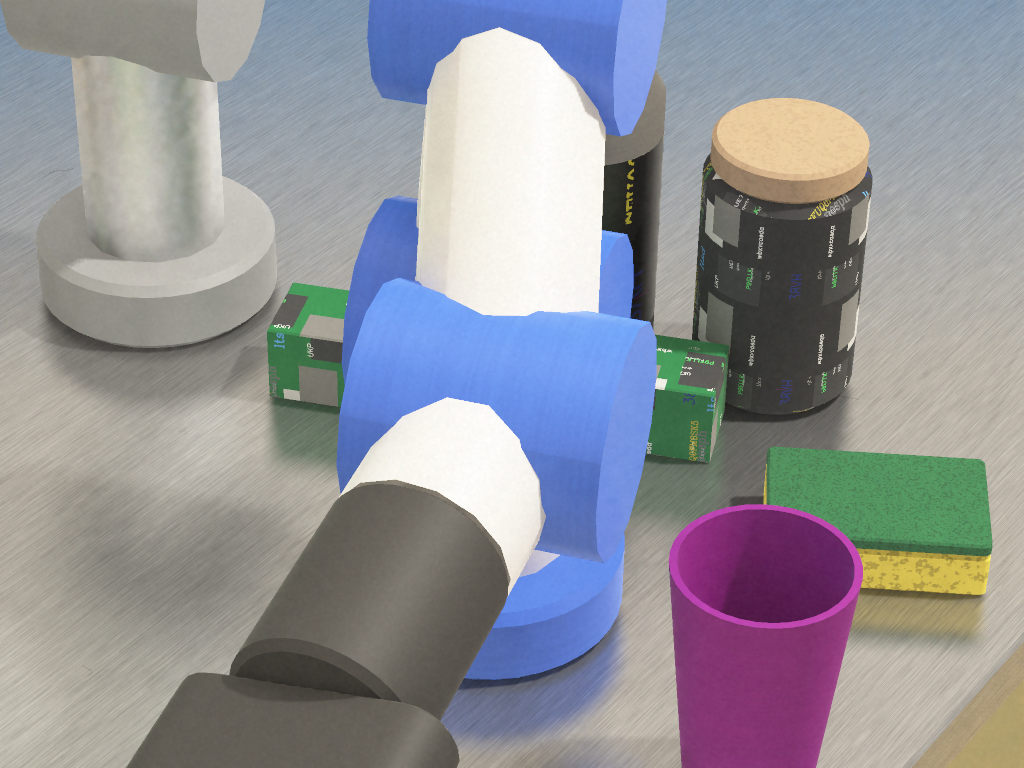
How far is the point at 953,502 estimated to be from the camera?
116.2cm

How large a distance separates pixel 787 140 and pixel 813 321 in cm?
8.2

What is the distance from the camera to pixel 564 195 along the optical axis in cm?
97.4

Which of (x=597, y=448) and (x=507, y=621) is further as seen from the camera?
(x=507, y=621)

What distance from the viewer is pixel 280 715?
2.808ft

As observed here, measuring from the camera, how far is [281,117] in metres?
1.47

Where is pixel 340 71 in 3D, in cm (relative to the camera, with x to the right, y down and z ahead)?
(-9.3, -17.0, 150.6)

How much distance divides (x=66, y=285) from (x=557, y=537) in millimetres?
416

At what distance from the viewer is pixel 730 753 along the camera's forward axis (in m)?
1.02

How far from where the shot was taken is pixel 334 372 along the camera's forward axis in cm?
124.5

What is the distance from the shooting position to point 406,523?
2.926ft

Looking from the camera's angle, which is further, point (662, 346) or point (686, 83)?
point (686, 83)

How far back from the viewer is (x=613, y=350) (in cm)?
93.7

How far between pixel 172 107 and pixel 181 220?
0.198 feet

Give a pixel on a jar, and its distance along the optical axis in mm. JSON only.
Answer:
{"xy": [783, 251], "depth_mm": 1198}

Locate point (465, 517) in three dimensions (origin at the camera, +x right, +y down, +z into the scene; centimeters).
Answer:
(-1.5, 4.4, 90.1)

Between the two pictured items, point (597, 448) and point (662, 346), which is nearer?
point (597, 448)

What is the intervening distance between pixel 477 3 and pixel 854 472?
0.991 ft
